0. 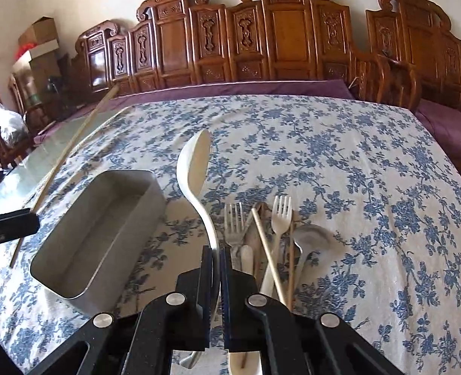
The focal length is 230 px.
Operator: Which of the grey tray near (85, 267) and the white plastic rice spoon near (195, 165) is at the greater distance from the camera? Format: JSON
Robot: {"answer": "grey tray"}
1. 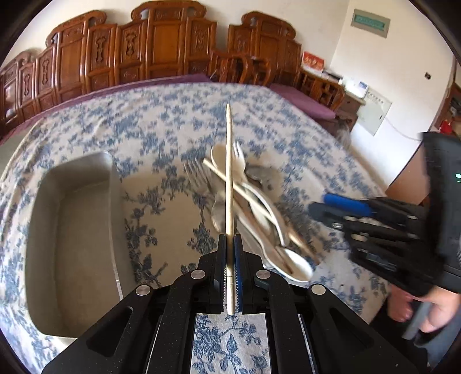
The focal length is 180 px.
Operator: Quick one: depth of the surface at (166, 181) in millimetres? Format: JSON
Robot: {"answer_mm": 238}
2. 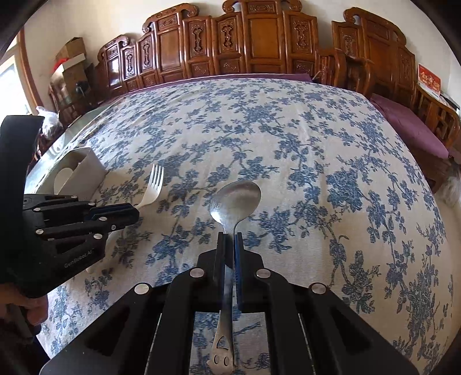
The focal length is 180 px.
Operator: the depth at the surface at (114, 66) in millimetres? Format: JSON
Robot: {"answer_mm": 1124}
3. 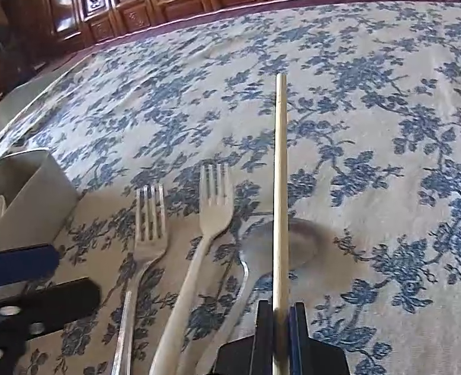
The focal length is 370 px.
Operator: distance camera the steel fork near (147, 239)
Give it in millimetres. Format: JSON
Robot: {"answer_mm": 250}
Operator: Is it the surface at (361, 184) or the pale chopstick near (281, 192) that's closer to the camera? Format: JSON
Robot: {"answer": "pale chopstick near (281, 192)"}
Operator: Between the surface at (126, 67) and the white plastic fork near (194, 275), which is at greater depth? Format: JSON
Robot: {"answer": "surface at (126, 67)"}
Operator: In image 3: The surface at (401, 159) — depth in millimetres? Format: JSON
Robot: {"answer_mm": 231}
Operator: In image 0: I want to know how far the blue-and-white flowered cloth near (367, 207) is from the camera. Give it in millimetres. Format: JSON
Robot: {"answer_mm": 286}
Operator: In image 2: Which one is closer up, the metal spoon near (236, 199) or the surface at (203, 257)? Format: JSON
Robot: {"answer": "surface at (203, 257)"}
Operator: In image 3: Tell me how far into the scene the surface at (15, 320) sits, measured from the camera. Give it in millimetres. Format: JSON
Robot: {"answer_mm": 115}
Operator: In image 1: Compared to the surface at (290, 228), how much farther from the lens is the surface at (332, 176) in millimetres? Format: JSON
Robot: {"answer_mm": 107}
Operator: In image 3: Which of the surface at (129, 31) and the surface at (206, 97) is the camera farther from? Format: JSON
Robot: {"answer": "surface at (129, 31)"}
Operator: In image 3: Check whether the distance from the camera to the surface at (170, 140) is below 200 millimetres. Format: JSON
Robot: {"answer": false}
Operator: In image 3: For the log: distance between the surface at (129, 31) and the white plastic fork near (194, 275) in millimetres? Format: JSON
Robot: {"answer_mm": 1567}
